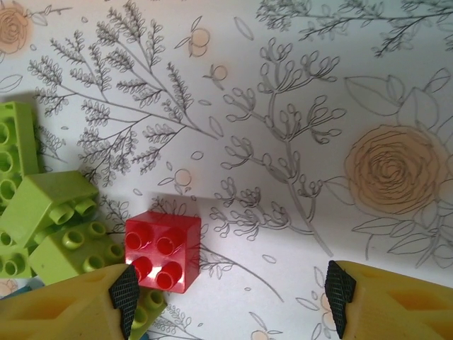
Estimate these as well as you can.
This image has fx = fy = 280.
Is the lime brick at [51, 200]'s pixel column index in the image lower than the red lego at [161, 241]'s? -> yes
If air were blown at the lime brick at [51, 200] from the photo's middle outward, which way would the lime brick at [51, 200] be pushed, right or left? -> left
